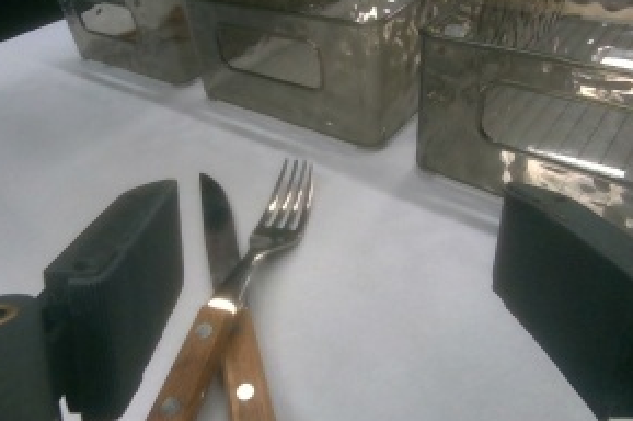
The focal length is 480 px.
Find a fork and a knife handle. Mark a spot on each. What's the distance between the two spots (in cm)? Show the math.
Fork: pixel (277, 233), depth ~ 23.1 cm
Knife handle: pixel (242, 362), depth ~ 16.7 cm
Offset in the image plane ~ 3.9 cm
Depth offset = 23.1 - 16.7 = 6.4 cm
Straight-line distance = sqrt(offset in the image plane**2 + depth offset**2) = sqrt(3.9**2 + 6.4**2) = 7.5 cm
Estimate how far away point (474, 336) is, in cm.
18.0
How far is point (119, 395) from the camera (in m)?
0.07
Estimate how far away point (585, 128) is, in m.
0.27
